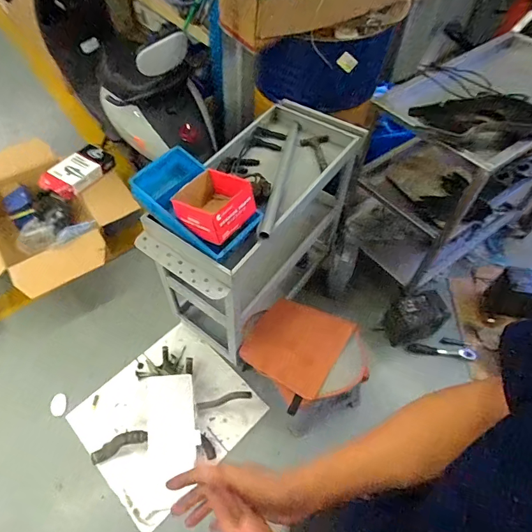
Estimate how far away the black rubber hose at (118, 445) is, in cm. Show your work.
Edges: (90, 458), (147, 431)
Real size ~ 22.5 cm
Size in the image = sqrt((147 - 90)**2 + (458 - 431)**2) = 63 px
Focal length ~ 400 px
Depth = focal length * real size / size in the image = 400 * 22.5 / 63 = 142.9 cm
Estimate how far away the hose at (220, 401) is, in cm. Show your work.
Edges: (195, 406), (251, 392)
Real size ~ 22.0 cm
Size in the image = sqrt((251 - 195)**2 + (406 - 392)**2) = 58 px
Depth = focal length * real size / size in the image = 400 * 22.0 / 58 = 151.7 cm
